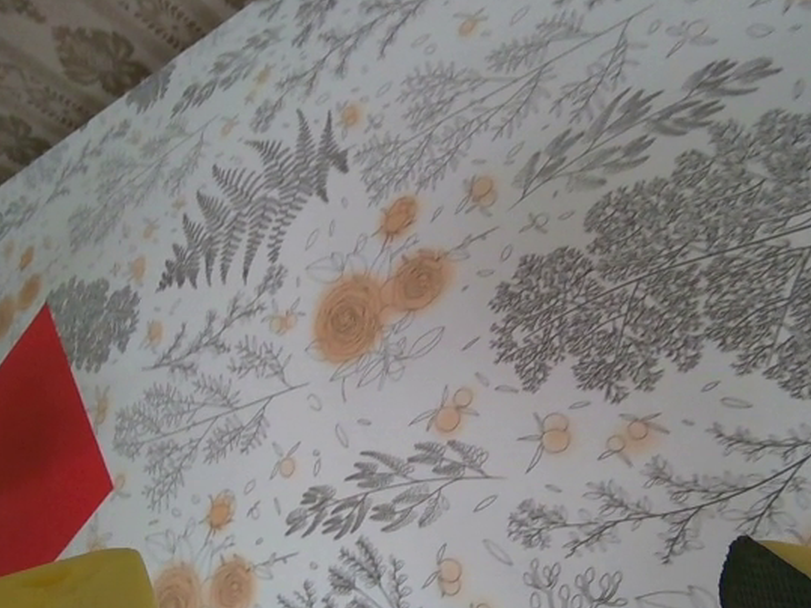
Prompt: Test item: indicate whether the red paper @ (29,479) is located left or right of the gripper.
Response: Left

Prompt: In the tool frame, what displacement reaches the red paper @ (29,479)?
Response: Left by 0.275 m, then down by 0.177 m, then forward by 0.254 m

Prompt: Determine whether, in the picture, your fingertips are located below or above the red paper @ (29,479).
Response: Below

